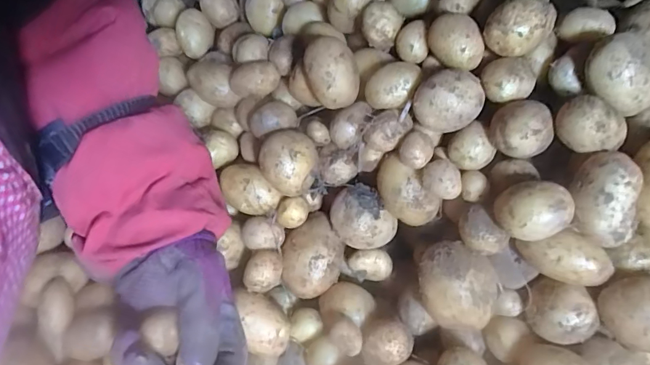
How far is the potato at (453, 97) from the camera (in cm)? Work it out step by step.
Endpoints: (412, 101), (485, 101)
Actual size ≈ 5.4 cm
Size in pixels = 485 - 412 = 73 px
Focal length ≈ 440 px
Depth = focal length · actual size / size in pixels = 440 · 5.4 / 73 = 32.5 cm
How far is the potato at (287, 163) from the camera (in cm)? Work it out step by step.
Endpoints: (288, 129), (288, 197)
Actual size ≈ 5.8 cm
Size in pixels = 197 - 129 = 68 px
Depth = focal length · actual size / size in pixels = 440 · 5.8 / 68 = 37.5 cm
